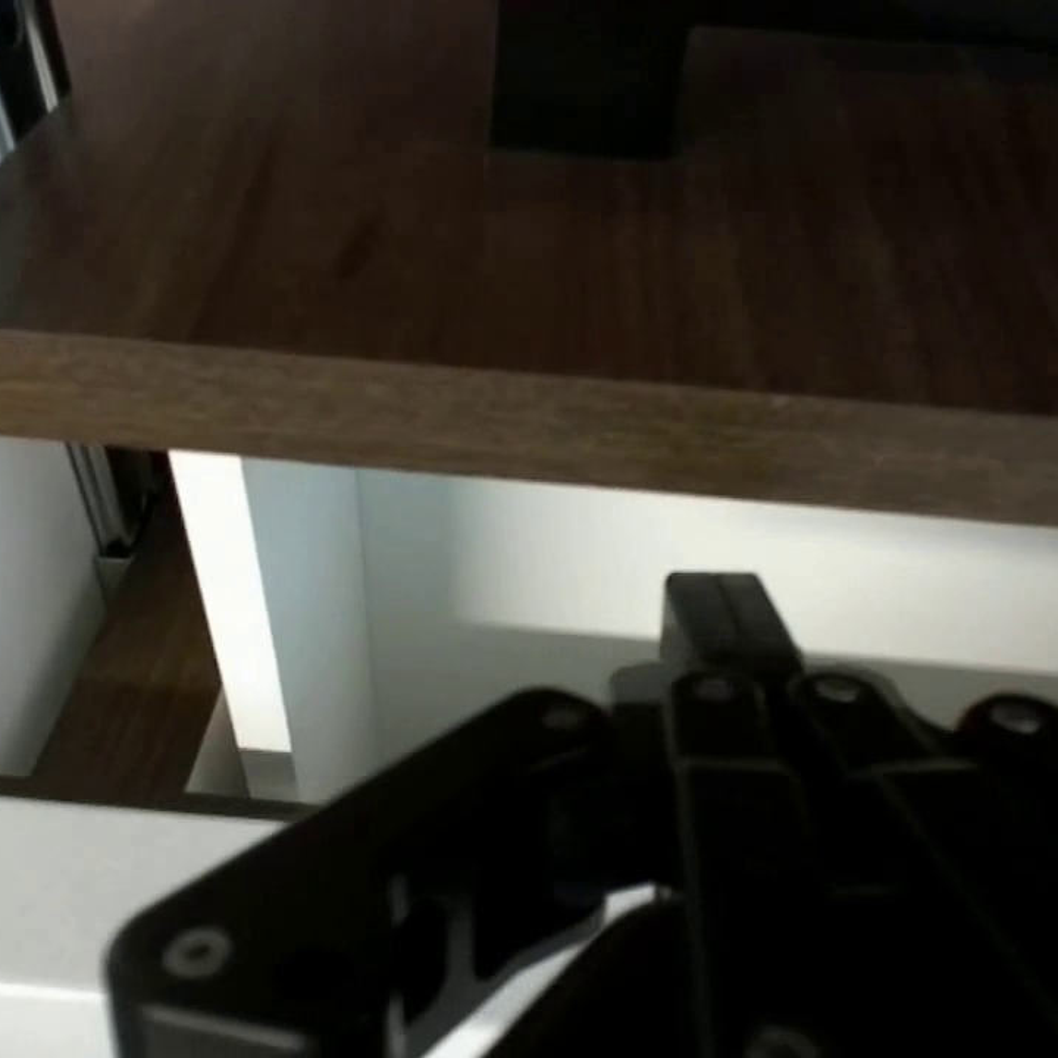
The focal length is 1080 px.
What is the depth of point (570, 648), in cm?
32.8
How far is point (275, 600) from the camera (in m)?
0.231
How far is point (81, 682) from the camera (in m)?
0.288
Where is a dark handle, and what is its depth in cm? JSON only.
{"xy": [589, 83], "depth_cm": 19.1}
